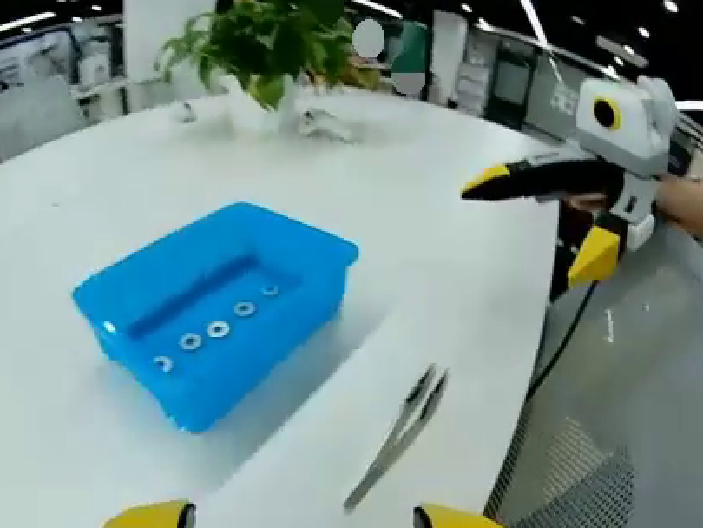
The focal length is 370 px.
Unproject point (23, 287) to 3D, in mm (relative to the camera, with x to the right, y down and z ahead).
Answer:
(-317, 6, 252)

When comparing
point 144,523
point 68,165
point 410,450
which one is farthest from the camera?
point 68,165

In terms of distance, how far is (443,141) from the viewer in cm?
89.2

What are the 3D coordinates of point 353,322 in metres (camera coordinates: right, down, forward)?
(0.002, 0.044, 0.276)

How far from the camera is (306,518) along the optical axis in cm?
14.8

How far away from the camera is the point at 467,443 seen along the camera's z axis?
199 mm

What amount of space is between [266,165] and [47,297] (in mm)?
375

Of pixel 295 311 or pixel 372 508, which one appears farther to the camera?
pixel 295 311

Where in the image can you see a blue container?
[287,280]

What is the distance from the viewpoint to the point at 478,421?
0.215 metres

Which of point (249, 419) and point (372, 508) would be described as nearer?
point (372, 508)

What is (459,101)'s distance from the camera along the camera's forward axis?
533.4cm

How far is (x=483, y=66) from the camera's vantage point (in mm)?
4973

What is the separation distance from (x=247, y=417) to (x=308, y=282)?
9.0 cm

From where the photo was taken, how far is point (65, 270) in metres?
0.281

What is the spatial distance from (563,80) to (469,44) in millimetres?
1536

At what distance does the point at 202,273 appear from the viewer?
0.277 metres

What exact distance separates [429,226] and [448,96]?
18.990 feet
